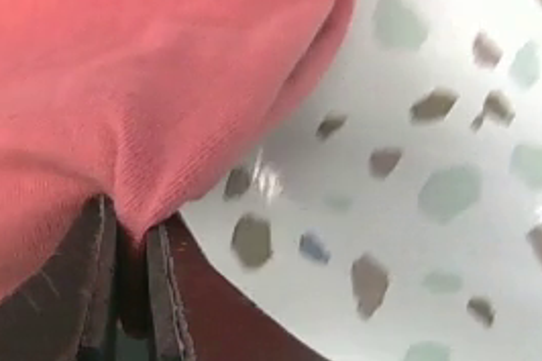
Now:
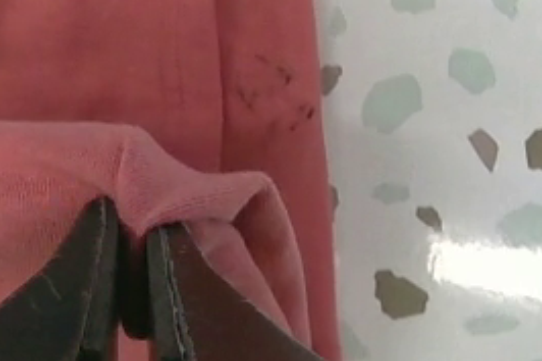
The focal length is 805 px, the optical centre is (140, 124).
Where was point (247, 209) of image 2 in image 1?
moved
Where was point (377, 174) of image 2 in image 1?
out of view
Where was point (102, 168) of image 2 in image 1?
moved
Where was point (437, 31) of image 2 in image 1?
out of view
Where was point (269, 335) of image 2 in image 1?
on the gripper
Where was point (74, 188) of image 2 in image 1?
moved
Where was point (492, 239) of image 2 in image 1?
out of view
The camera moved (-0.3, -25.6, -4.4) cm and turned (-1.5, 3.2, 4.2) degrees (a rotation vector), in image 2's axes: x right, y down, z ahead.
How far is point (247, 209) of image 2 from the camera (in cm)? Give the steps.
Match in image 1: it moved, so can't triangulate
Depth ≈ 16.3 cm
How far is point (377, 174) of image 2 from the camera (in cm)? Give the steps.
Match in image 1: out of view, so can't triangulate
Depth ≈ 26.1 cm
